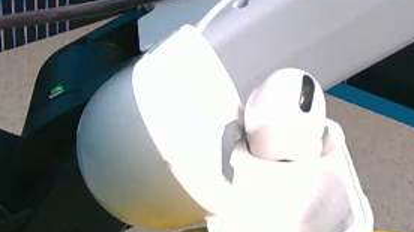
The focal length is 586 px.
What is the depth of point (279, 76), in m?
0.105
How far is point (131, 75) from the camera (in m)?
0.069
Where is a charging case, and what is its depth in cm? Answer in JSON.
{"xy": [294, 220], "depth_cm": 7.4}
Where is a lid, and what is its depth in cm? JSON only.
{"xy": [161, 139], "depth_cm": 6.5}
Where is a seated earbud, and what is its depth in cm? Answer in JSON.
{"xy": [285, 114], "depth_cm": 9.6}
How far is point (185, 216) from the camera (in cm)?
6.9
